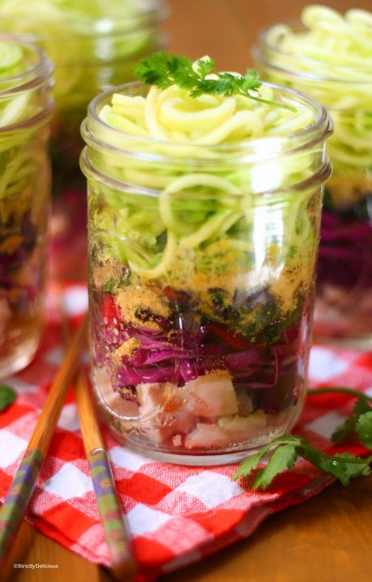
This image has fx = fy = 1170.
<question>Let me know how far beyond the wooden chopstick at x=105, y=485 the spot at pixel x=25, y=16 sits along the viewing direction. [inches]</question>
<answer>About 4.9 inches.</answer>
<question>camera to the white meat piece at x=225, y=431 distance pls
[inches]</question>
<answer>About 15.7 inches from the camera.</answer>
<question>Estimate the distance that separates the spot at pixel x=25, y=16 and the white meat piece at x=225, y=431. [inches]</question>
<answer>Estimated: 8.5 inches.</answer>
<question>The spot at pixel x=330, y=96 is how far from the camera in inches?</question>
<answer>About 18.1 inches from the camera.</answer>
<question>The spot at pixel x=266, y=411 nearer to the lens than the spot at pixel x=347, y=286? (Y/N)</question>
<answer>Y</answer>
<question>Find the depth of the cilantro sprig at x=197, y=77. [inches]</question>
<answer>Maybe 15.3 inches.</answer>
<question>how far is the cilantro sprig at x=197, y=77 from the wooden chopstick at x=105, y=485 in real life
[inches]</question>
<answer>They're about 5.4 inches apart.</answer>
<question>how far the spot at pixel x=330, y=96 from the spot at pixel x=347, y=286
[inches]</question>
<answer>My estimate is 3.3 inches.</answer>
